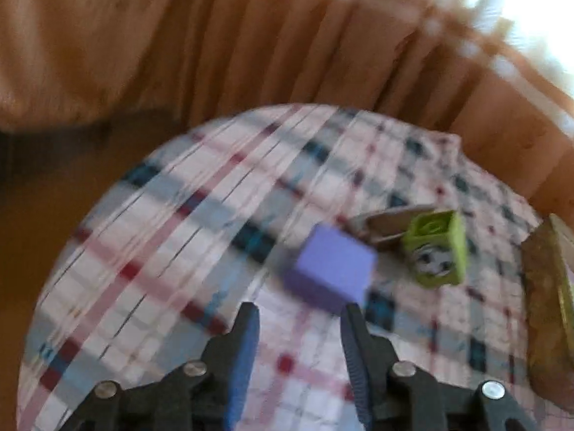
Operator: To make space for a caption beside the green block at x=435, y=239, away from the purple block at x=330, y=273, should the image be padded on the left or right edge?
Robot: Right
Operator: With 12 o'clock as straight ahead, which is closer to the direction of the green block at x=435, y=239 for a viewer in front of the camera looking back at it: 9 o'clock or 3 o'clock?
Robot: 9 o'clock
